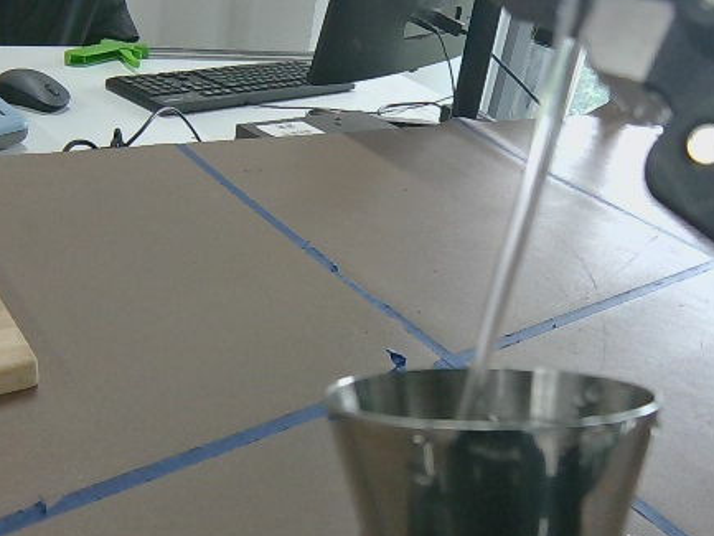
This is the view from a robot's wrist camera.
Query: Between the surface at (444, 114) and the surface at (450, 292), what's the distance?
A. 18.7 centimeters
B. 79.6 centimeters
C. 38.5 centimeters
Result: B
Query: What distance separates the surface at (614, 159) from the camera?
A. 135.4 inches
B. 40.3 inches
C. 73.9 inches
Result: B
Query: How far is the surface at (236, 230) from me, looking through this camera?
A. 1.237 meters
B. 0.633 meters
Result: B
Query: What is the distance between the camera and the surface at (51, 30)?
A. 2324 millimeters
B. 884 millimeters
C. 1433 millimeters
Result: C
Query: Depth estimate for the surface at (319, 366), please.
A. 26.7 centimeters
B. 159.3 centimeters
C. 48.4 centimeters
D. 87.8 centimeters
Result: C
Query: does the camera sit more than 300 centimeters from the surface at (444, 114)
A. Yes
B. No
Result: B
